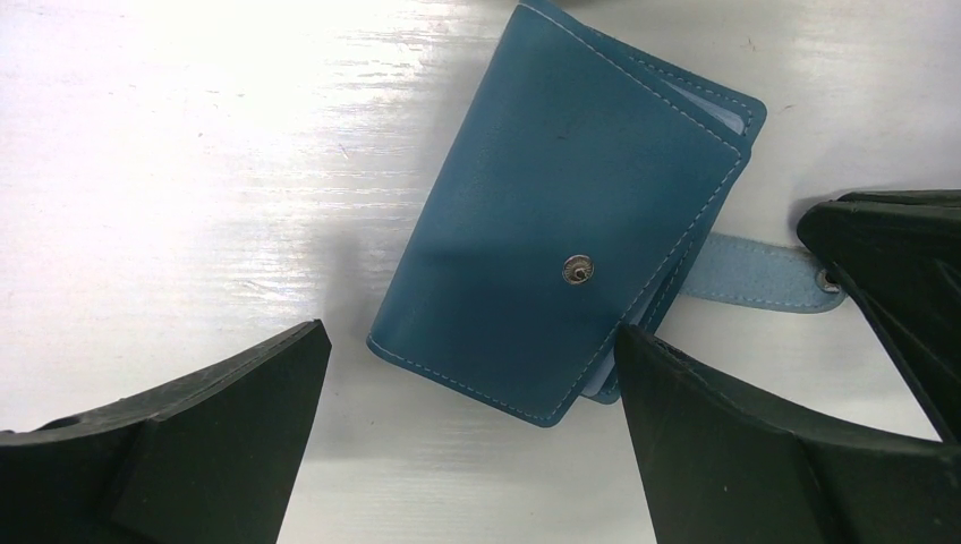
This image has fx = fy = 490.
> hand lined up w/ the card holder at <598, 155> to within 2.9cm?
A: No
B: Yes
A
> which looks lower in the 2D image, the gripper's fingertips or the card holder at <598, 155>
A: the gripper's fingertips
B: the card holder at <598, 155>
A
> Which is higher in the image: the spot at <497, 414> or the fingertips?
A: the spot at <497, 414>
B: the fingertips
B
